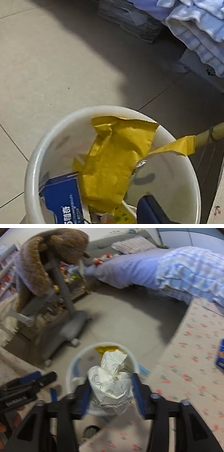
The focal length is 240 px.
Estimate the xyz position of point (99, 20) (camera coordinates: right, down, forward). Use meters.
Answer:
(-0.040, -0.377, 0.953)

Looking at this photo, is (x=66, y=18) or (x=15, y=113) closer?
(x=15, y=113)

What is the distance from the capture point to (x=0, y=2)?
2.779ft

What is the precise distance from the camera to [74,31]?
33.48 inches

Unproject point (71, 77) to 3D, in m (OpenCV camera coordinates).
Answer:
(-0.117, -0.102, 0.702)

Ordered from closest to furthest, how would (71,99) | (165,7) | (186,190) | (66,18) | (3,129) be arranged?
(186,190)
(3,129)
(165,7)
(71,99)
(66,18)

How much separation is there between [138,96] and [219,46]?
1.009 ft

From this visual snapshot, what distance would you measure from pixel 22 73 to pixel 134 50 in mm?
436

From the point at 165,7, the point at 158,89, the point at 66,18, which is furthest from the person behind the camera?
the point at 66,18

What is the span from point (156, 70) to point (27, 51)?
17.93 inches

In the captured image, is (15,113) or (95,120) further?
(15,113)

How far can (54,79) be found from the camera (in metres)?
0.676

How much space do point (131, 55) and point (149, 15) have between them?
181 millimetres

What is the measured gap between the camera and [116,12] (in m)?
0.907

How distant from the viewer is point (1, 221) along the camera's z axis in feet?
1.331

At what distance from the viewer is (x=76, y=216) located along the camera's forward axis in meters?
0.238

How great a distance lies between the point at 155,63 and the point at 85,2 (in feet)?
1.403

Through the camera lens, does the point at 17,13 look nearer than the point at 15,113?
No

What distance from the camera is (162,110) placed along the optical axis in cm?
75.5

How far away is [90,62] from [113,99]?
0.156 meters

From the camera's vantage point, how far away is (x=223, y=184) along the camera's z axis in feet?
0.831

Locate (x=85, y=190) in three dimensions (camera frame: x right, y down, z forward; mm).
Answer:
(-27, 85, 251)

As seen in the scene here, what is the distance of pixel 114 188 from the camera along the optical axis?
253mm
